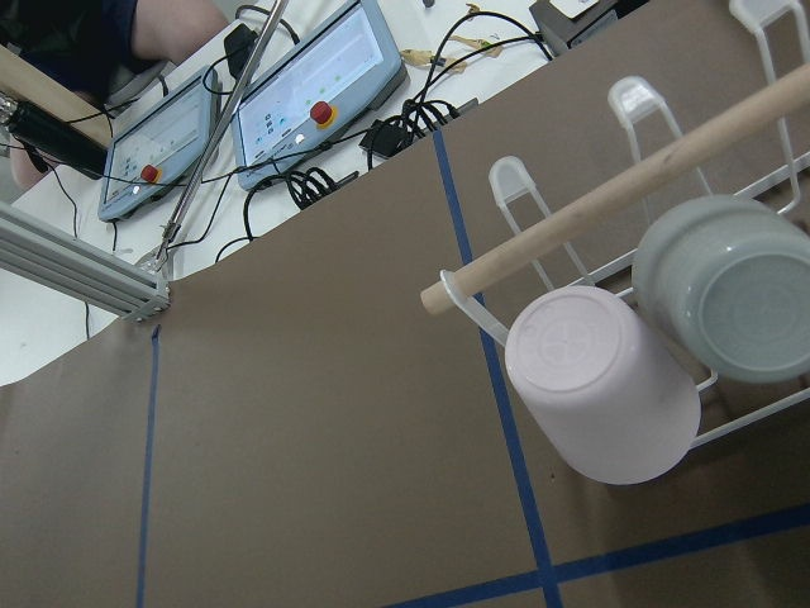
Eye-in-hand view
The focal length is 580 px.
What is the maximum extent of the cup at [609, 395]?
3.7 in.
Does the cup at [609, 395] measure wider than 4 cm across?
Yes.
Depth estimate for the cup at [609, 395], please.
8.9 in.
